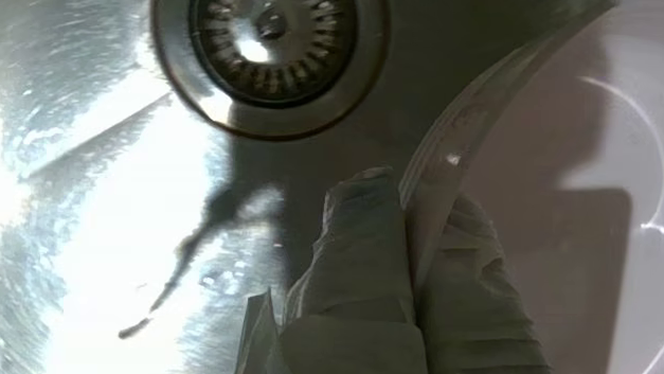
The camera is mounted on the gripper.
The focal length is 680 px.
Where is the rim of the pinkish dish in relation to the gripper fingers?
The rim is between the two gripper fingers.

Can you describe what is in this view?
The view looks down into a shiny metal sink with a round drain and strainer at the top. On the right is a pale pinkish bowl or dish, with its rim between two covered gripper fingers. Bright light reflects off the metal on the left.

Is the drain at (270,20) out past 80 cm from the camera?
no

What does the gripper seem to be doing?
It seems to be holding a dish by its rim in or over a sink.

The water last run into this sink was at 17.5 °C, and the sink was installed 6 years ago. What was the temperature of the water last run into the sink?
17.5 °C

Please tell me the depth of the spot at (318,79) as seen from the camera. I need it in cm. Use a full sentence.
The spot at (318,79) has a depth from the camera of 36.0 cm.

